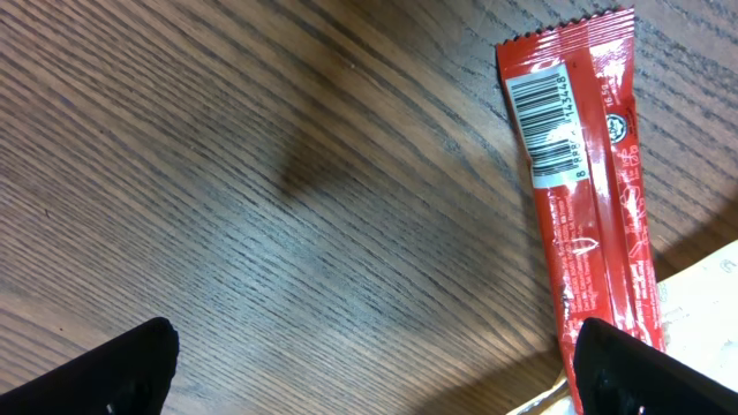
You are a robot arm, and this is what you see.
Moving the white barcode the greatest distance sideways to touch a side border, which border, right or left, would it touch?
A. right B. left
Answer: B
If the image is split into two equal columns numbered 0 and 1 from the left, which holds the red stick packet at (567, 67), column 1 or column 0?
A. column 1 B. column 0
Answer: A
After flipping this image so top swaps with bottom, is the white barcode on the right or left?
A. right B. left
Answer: A
